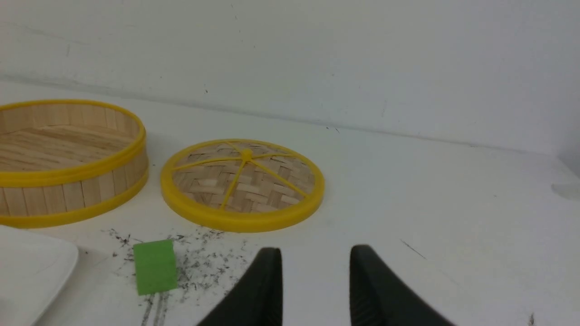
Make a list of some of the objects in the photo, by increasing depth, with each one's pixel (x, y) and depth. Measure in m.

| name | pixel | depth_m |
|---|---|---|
| green block | [155, 261] | 0.377 |
| white plate | [34, 268] | 0.386 |
| yellow woven bamboo lid | [244, 185] | 0.520 |
| bamboo steamer basket | [62, 161] | 0.525 |

